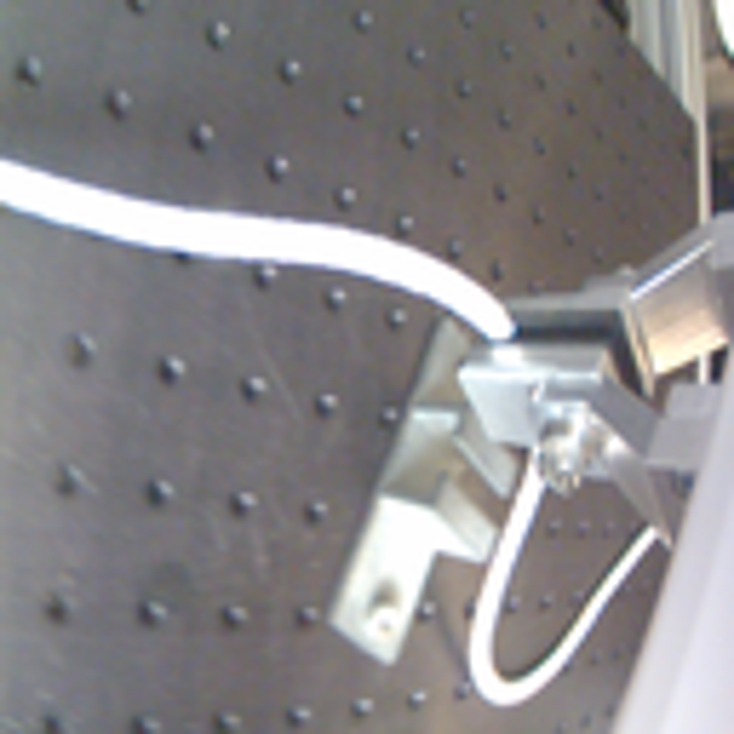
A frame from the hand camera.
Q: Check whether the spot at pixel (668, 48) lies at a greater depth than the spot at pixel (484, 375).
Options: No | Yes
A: Yes
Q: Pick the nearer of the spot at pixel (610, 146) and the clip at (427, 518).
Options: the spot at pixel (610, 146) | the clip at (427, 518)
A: the clip at (427, 518)
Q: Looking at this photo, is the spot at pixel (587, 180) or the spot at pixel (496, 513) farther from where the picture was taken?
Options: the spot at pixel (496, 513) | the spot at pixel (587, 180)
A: the spot at pixel (587, 180)
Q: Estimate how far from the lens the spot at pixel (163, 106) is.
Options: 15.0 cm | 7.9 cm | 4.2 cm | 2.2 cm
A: 15.0 cm
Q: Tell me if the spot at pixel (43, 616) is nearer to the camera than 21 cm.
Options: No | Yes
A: Yes
